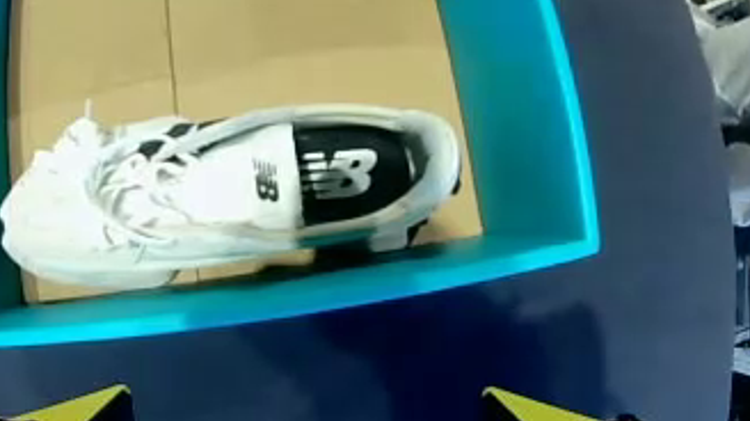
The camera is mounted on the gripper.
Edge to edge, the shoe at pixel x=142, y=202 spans 7 cm.
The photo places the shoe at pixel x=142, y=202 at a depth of 25 cm.
